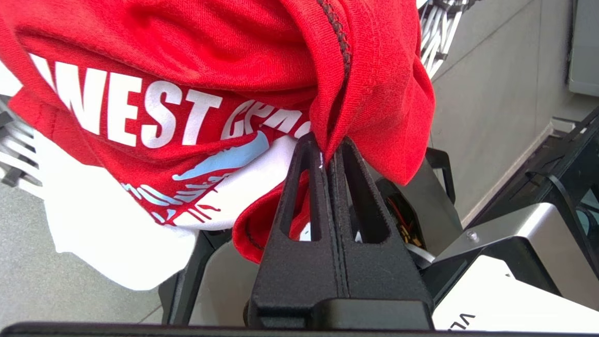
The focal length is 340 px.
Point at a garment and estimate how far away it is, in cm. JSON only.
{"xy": [184, 64], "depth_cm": 10.9}
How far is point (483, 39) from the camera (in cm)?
91.6
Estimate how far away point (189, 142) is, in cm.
13.3
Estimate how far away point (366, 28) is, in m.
0.10
